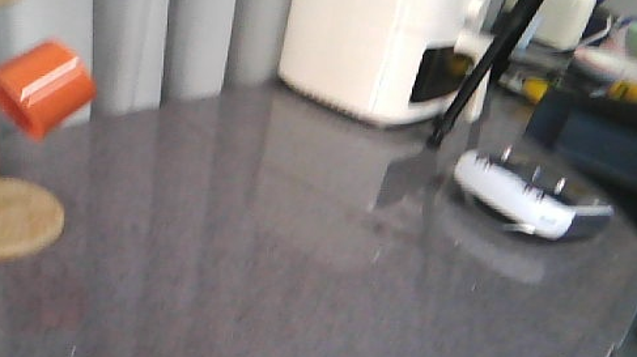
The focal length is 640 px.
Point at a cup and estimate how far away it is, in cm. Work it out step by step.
Pixel: (39, 85)
Opposite edges: (5, 113), (78, 57)
Size in pixels = sqrt((78 - 5)^2 + (113 - 57)^2) = 92 px
Real size: about 7.6 cm
Depth = focal length * real size / size in pixels = 640 * 7.6 / 92 = 52.9 cm
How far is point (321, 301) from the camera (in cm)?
58.4
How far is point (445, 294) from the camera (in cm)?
64.0
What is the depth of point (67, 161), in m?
0.69
